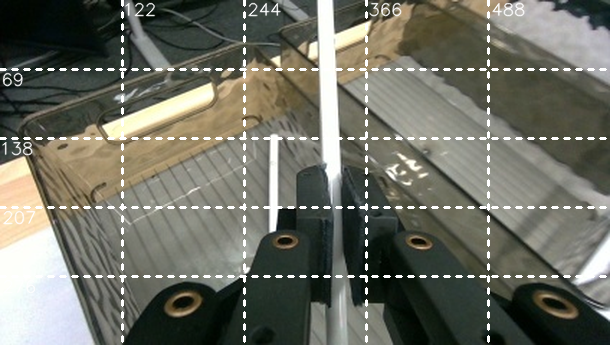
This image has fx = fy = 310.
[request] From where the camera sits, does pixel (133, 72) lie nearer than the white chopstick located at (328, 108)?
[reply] no
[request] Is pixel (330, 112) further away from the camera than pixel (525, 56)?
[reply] no
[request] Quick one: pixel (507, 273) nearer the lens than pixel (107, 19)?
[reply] yes
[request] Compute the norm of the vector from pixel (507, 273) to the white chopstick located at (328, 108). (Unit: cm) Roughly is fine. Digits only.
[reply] 14
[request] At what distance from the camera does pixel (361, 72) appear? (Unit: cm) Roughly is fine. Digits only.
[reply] 34
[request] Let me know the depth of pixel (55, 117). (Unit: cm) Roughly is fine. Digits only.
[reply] 19
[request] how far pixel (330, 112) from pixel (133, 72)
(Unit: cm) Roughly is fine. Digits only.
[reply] 145
